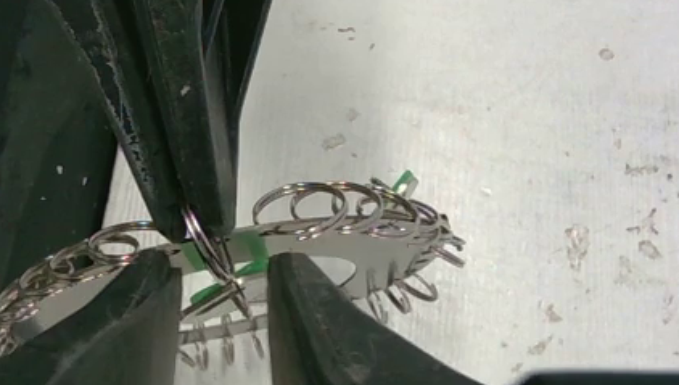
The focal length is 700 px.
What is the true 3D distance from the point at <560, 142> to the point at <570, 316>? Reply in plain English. They're about 84 millimetres apart.
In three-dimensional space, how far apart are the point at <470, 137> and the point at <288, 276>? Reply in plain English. My estimate is 246 millimetres.
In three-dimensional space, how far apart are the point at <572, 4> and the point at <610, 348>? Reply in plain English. That's roughly 173 millimetres.
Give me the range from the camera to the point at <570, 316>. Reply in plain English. Depth: 336 millimetres.
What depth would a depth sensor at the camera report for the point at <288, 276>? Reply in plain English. Close to 125 millimetres.
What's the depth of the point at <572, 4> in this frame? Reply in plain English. The point at <572, 4> sits about 380 millimetres away.
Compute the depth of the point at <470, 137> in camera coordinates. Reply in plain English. About 357 millimetres.
